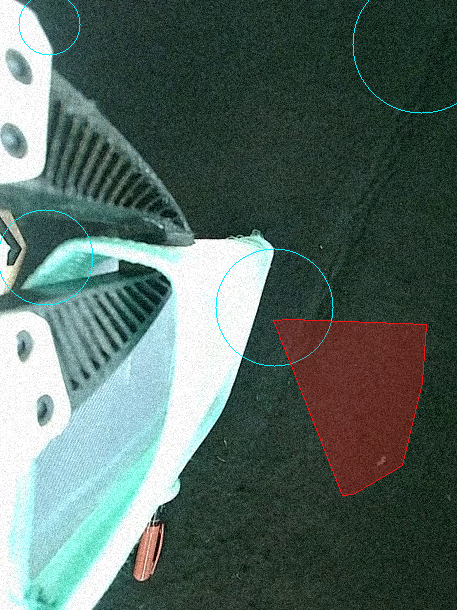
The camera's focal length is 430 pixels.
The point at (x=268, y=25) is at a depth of 31.7 cm.
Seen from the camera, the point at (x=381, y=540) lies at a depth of 28.6 cm.
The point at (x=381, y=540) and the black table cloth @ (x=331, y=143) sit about 27.2 cm from each other.
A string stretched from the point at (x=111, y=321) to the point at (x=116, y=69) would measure 26.4 cm.
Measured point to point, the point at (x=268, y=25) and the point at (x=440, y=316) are 24.4 cm apart.
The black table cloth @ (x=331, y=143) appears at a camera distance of 31.3 cm.
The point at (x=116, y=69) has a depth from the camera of 30.3 cm.
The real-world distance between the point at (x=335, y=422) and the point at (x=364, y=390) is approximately 3.0 cm.
